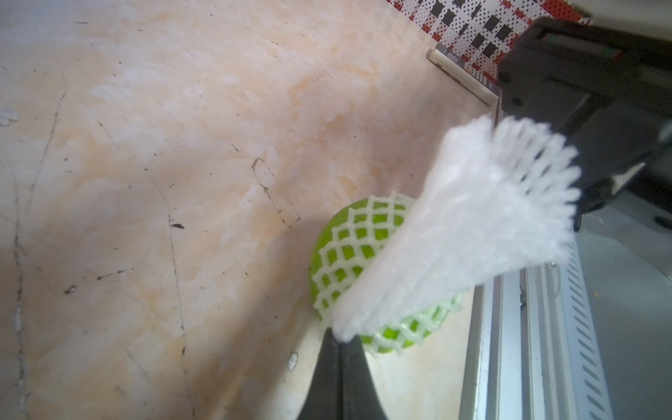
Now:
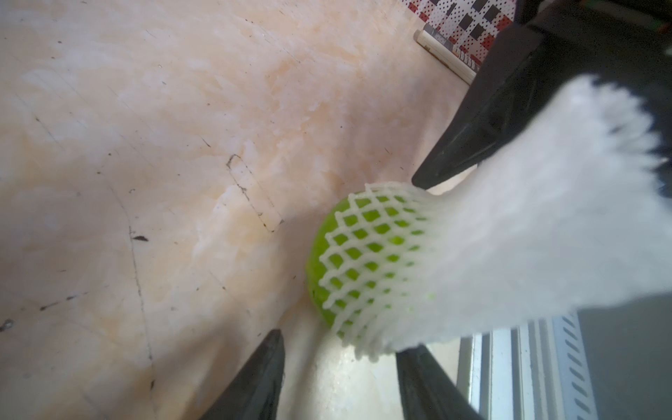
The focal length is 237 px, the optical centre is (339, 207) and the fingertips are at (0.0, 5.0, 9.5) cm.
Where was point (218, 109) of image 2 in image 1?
[246, 119]
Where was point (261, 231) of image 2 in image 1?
[280, 226]
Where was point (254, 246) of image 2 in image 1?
[274, 239]
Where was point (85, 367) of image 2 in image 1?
[129, 330]
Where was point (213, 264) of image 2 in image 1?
[237, 252]
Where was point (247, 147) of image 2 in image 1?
[269, 152]
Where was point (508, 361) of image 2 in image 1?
[517, 366]
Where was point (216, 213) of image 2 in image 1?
[242, 208]
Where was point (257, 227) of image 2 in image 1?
[277, 222]
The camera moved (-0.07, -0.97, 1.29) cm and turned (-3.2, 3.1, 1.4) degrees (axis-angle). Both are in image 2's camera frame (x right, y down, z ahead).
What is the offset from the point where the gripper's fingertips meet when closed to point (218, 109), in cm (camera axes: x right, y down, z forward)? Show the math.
Same point in image 1: (246, 119)
Lens distortion: small
With the camera's turn undone = (246, 119) rotated by (3.2, -3.1, -1.4) degrees = (226, 104)
Disparity in x = 226 − 218 = 8 px, too small to triangulate
Depth ≈ 17.2 cm
Right of the camera ≈ -8.8 cm
Down from the camera ≈ -6.7 cm
Offset = (right, down, depth) − fingertips = (-8.8, -6.7, 17.2) − (0.0, 5.0, 9.5) = (-8.8, -11.7, 7.7) cm
Between the fingers? no
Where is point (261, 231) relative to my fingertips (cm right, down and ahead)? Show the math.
Same point in image 1: (280, 226)
Lens distortion: small
With the camera's turn undone = (280, 226) rotated by (3.2, -3.1, -1.4) degrees = (267, 215)
Disparity in y = 215 − 231 = -16 px
Pixels from centre = 215 − 207 = 8 px
Depth = (focal length × move down − pixels from centre × move ahead) / disparity = (237 × (-0.97) − 8 × 1.29) / (-16) = (-229.89 − 10.32) / (-16) = -240.21 / (-16) = 15.0 cm
Right of the camera = (x − centre x) × depth / focal length = (261 − 339) × 15.0 / 237 = -4.9 cm
Down from the camera = (y − centre y) × depth / focal length = (231 − 207) × 15.0 / 237 = 1.5 cm
Offset = (right, down, depth) − fingertips = (-4.9, 1.5, 15.0) − (0.0, 5.0, 9.5) = (-4.9, -3.5, 5.5) cm
Between the fingers? no
